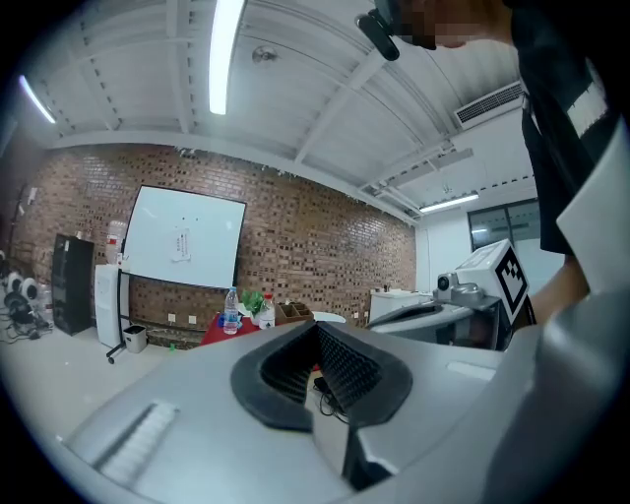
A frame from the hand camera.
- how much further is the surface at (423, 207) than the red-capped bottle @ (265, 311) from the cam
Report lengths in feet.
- about 8.5 ft
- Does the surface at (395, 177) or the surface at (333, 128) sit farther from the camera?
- the surface at (395, 177)
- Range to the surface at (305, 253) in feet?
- about 6.9 ft
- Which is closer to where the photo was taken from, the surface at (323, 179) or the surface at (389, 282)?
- the surface at (323, 179)
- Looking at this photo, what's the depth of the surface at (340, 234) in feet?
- about 8.0 ft
